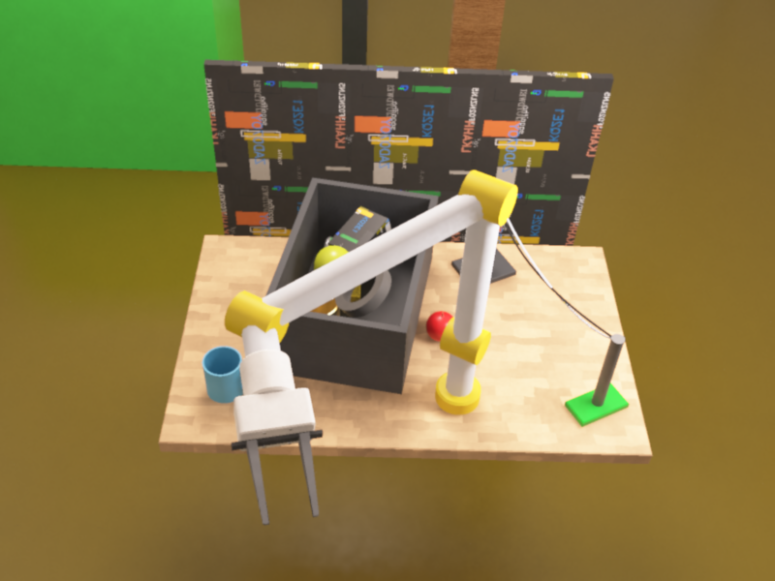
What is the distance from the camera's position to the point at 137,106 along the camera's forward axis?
3121 millimetres

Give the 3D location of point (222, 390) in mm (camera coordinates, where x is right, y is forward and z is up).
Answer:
(-296, 1619, -179)

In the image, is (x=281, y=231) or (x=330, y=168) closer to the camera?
(x=330, y=168)

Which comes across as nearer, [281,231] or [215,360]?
[215,360]

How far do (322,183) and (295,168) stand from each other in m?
0.33

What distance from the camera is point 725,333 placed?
2.84m

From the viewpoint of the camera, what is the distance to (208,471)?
2419mm

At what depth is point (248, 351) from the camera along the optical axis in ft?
4.06

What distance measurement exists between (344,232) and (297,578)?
3.061ft

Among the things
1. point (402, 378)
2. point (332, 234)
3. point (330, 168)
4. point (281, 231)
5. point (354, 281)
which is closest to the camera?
point (354, 281)

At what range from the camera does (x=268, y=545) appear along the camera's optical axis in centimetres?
227.1

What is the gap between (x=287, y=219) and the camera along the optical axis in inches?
88.91

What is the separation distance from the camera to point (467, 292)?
144.8 cm

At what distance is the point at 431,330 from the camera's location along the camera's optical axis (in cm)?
174.0

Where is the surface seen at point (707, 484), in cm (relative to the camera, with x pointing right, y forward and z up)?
(86.6, 244.6, -52.5)

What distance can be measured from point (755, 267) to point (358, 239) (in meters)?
1.84

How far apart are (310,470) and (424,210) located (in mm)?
808

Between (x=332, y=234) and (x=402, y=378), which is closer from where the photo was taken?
(x=402, y=378)

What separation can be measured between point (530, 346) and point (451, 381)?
9.30 inches

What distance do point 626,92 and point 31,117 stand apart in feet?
7.71

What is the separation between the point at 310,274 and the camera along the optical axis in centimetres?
128.8

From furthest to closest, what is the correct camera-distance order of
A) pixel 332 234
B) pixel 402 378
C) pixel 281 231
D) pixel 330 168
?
pixel 281 231 > pixel 330 168 > pixel 332 234 > pixel 402 378

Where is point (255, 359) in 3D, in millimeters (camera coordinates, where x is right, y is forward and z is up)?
(-177, 1209, -93)
